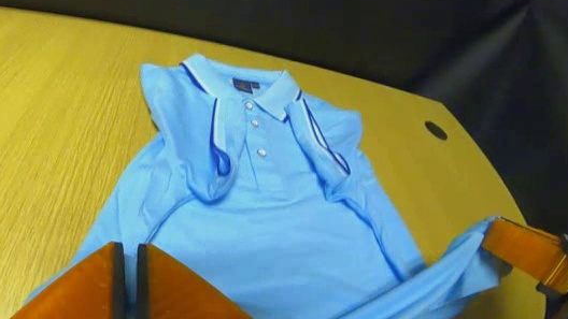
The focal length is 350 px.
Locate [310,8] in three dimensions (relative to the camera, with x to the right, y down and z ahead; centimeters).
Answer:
(5.8, -25.7, 49.3)

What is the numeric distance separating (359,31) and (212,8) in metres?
0.247

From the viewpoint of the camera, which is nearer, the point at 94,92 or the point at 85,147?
the point at 85,147

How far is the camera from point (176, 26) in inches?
18.38

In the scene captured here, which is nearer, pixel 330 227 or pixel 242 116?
pixel 330 227

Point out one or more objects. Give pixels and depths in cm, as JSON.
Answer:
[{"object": "shirt", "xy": [277, 213], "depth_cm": 28.8}]

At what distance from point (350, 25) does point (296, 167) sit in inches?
12.67

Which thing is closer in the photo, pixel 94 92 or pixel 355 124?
pixel 94 92

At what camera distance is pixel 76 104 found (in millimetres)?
288

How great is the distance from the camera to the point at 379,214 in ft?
1.060

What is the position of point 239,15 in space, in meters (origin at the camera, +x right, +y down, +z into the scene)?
(-0.055, -0.244, 0.478)

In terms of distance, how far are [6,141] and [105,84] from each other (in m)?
0.145

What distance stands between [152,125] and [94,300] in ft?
0.824

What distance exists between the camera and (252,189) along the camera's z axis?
11.63 inches

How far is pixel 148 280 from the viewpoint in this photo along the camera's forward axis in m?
0.113

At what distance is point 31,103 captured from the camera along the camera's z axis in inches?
10.25

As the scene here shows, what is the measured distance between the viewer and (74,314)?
3.23 inches

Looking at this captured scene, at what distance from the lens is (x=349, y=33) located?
1.749ft
